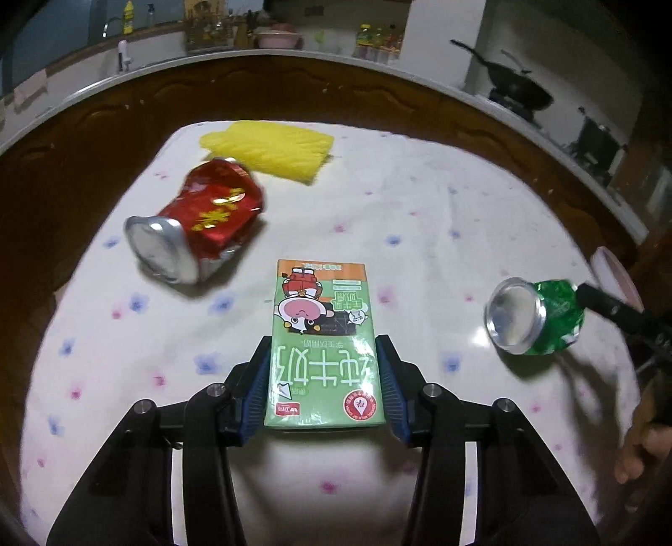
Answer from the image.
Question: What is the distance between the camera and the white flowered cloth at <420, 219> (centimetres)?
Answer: 24 centimetres.

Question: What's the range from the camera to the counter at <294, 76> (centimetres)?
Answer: 96 centimetres.

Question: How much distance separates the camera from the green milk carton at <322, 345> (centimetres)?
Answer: 11 centimetres.

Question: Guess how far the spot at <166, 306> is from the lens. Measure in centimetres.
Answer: 14 centimetres.

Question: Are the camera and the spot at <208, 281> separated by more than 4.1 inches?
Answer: Yep.

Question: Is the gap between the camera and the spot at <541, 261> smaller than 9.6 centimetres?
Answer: Nope.

